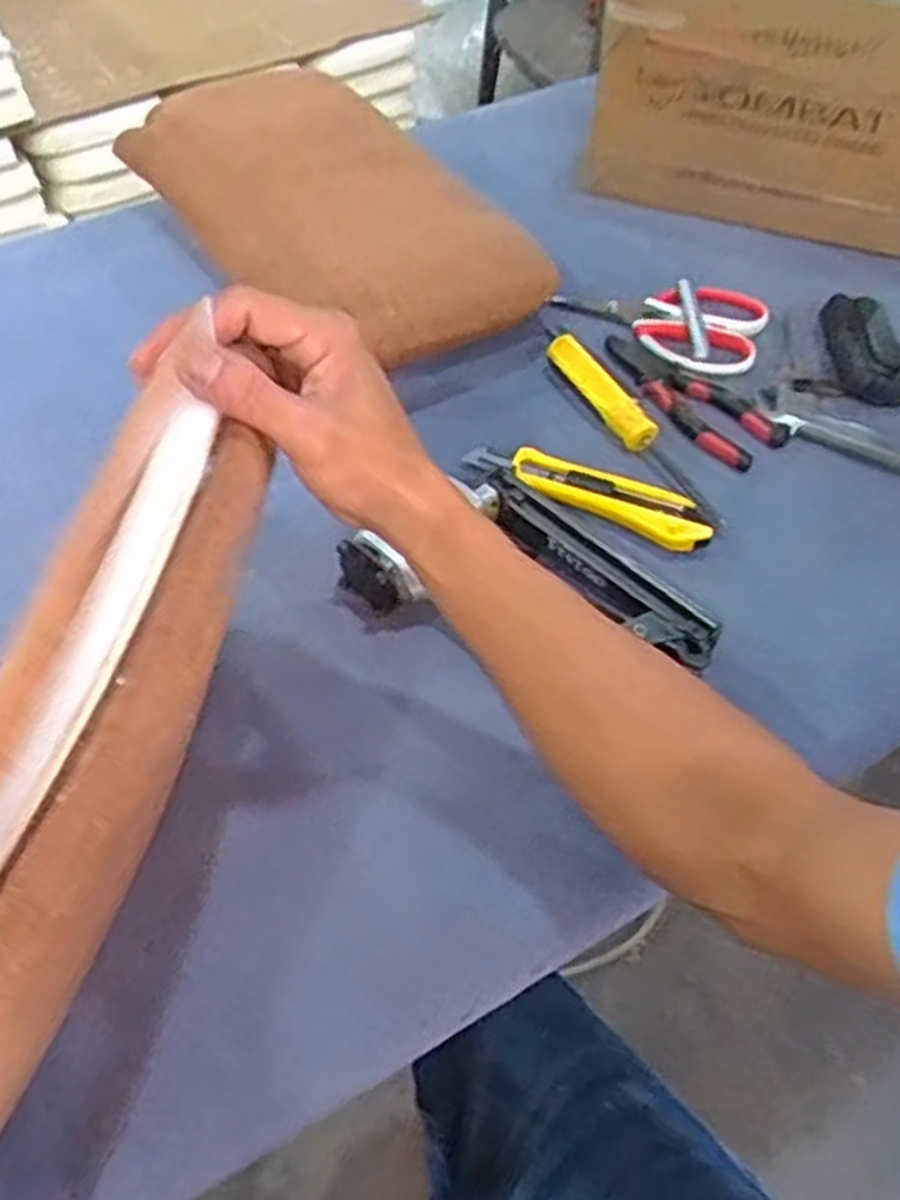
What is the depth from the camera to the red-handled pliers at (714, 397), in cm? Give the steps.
Edge pixels: (609, 335), (779, 448)
Physical size across the line of sight ≈ 14.5 cm
Size in the image = √((779 - 609)² + (448 - 335)²) = 204 px
Focal length ≈ 960 px
Distance from the camera = focal length · physical size / size in the image = 960 · 14.5 / 204 = 68.2 cm
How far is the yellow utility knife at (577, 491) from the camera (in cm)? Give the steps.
Edge pixels: (481, 450), (706, 545)
Physical size across the line of sight ≈ 15.6 cm
Size in the image = √((706 - 481)² + (545 - 450)²) = 244 px
Distance from the camera = focal length · physical size / size in the image = 960 · 15.6 / 244 = 61.4 cm
